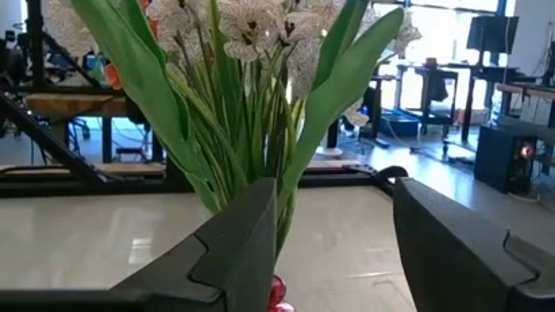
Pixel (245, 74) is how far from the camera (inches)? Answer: 7.8 in
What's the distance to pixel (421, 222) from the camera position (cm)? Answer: 8.8 cm
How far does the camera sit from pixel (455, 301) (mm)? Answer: 75 mm
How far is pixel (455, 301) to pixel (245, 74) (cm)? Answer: 14.5 cm
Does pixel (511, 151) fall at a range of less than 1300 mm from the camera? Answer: No
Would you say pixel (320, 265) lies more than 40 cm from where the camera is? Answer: Yes
